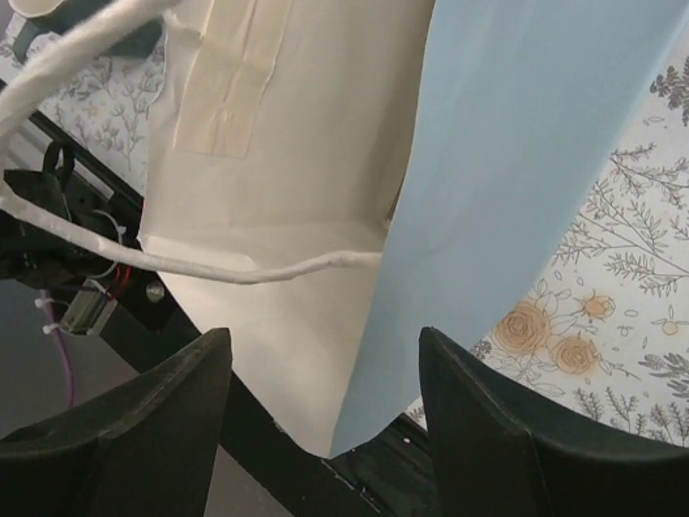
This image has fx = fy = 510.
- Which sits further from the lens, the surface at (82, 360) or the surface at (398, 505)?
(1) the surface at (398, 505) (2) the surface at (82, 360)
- 2
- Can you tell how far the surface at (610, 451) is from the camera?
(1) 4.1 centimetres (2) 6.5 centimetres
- 2
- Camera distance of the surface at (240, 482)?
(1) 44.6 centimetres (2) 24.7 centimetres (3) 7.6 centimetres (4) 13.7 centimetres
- 1
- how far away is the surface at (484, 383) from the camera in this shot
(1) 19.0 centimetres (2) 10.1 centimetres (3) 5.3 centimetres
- 2
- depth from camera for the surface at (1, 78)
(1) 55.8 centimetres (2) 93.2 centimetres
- 1
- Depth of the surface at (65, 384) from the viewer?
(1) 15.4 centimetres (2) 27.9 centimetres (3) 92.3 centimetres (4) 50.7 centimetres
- 4
